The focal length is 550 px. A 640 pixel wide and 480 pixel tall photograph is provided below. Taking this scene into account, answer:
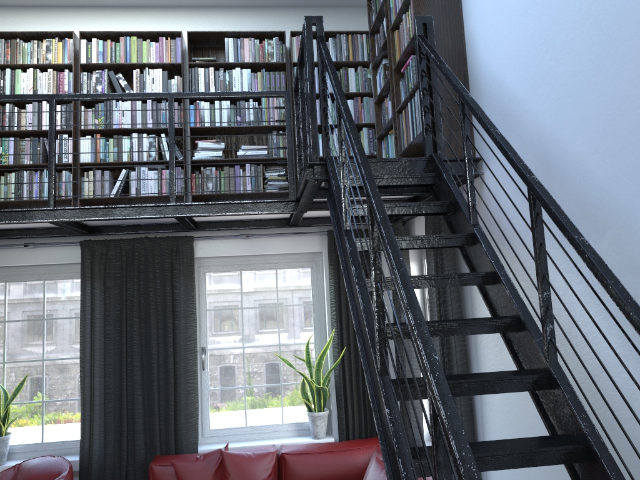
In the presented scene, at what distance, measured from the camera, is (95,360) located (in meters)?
4.51

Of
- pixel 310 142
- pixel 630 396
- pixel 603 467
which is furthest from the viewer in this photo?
pixel 310 142

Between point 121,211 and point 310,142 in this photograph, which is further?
point 121,211

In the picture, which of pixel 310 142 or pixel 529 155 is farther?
pixel 310 142

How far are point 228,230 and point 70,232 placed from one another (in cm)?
132

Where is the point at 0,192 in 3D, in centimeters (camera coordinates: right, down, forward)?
(-265, -21, 459)

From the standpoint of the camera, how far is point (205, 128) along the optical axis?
4.74m

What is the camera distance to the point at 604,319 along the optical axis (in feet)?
6.53

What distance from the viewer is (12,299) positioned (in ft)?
15.6

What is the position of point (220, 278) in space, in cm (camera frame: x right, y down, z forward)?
(-90, 54, 497)

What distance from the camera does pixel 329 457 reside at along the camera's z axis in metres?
4.33

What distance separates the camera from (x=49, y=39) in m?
4.69

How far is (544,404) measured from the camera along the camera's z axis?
6.12 feet

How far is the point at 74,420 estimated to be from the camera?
4.68 metres

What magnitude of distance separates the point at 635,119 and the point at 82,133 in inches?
165

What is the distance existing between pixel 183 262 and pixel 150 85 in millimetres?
1540

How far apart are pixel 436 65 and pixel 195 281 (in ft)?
9.95

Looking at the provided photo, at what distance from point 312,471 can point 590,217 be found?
10.3 ft

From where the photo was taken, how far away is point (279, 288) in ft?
16.4

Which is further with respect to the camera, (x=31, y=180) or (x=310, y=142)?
(x=31, y=180)

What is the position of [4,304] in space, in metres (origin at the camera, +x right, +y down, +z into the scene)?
(-2.70, 0.74, 4.74)

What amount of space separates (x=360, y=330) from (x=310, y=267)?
295 cm

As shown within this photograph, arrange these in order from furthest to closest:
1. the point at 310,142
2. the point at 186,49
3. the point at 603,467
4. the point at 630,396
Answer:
the point at 186,49, the point at 310,142, the point at 630,396, the point at 603,467
